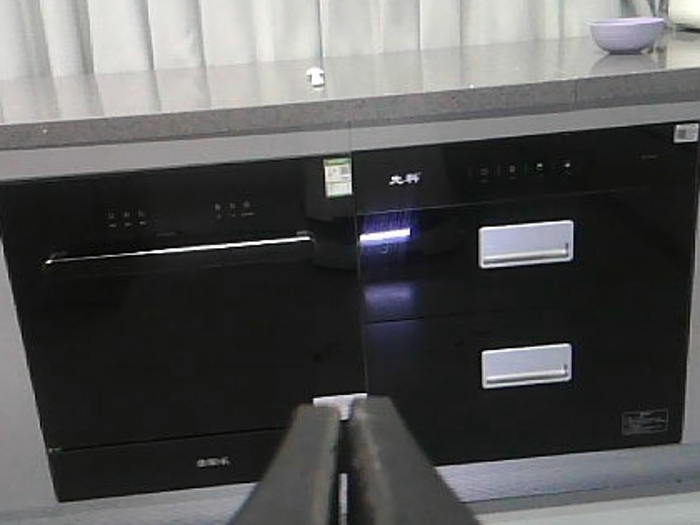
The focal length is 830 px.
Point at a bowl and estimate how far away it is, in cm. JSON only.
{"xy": [629, 34], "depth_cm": 152.0}
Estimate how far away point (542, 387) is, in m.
1.529
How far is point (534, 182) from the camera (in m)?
1.391
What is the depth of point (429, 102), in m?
1.328
